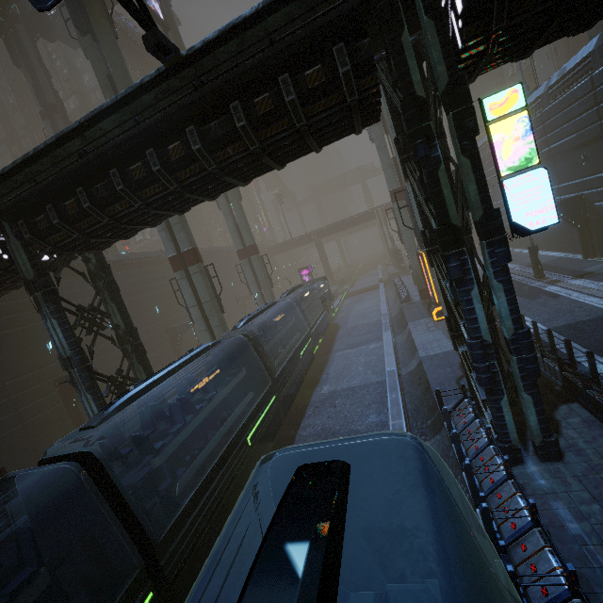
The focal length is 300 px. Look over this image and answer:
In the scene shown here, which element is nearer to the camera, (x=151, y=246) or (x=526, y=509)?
(x=526, y=509)

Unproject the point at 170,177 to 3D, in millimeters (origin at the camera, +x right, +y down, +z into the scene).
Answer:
(-3668, -3458, 8414)

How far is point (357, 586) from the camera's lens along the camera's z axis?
4.02 m

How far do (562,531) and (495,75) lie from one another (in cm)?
7846

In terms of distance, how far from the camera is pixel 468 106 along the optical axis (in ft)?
21.7

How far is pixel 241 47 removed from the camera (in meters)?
6.97

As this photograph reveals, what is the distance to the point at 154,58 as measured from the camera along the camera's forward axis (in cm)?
4425

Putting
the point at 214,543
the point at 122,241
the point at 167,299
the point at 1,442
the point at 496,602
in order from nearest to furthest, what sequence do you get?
the point at 496,602 < the point at 214,543 < the point at 1,442 < the point at 167,299 < the point at 122,241

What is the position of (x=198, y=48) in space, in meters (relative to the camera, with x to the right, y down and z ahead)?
(-2.20, -5.40, 6.44)

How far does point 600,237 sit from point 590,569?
83.9 ft

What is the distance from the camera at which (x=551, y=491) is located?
7.13 m

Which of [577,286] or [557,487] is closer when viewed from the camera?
[557,487]

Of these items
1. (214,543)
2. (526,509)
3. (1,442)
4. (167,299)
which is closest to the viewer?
(526,509)

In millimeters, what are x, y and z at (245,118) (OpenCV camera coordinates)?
(-1384, -4523, 7441)

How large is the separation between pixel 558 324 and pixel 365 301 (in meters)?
27.6

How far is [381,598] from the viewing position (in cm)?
341

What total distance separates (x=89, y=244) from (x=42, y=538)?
888 cm

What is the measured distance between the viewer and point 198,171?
8.40m

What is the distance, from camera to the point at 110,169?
8.70 metres

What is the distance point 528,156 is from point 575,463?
7.58m

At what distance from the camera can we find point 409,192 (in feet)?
52.7

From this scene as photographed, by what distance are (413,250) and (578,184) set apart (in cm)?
1233
